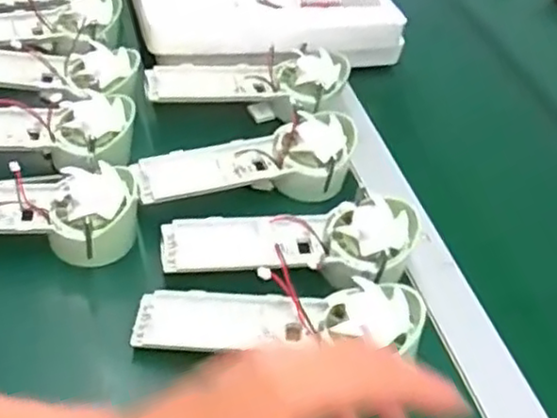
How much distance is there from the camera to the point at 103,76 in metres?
0.547

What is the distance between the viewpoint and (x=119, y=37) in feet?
1.952

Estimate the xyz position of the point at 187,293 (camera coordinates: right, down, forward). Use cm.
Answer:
(-6.0, 5.5, 44.4)

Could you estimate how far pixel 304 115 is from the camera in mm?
532

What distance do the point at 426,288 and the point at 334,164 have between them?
0.369ft

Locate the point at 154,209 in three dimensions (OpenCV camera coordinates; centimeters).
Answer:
(-8.8, 0.0, 47.7)

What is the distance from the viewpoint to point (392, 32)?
62.9 cm

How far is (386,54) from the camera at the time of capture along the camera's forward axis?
65.2 cm

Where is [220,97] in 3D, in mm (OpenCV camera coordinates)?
(-50, -96, 574)

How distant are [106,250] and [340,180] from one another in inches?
7.43

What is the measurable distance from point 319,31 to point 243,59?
75mm

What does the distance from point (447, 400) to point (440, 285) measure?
191mm

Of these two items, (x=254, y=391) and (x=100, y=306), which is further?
(x=100, y=306)

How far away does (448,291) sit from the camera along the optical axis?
0.497m

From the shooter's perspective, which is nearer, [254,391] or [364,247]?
[254,391]

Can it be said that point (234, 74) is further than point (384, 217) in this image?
Yes

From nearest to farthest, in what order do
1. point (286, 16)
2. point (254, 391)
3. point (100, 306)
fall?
point (254, 391)
point (100, 306)
point (286, 16)

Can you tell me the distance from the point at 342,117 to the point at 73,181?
21.3 cm

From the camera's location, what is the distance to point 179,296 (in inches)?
17.42

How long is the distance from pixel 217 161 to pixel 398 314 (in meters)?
0.186

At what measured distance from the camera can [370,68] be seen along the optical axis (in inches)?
26.51

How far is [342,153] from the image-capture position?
0.524 meters

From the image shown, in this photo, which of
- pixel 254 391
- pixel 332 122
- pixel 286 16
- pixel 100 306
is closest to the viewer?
pixel 254 391
